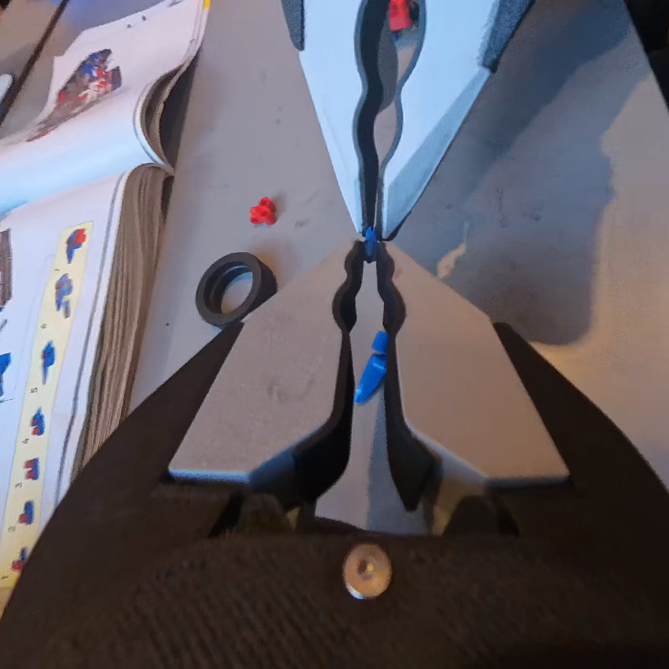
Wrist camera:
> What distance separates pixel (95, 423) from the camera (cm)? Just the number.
22.9
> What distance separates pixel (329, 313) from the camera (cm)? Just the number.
9.8
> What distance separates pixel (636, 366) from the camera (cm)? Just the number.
14.2
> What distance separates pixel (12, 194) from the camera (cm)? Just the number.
32.7
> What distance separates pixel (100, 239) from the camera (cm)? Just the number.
25.2
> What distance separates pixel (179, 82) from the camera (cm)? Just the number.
34.3
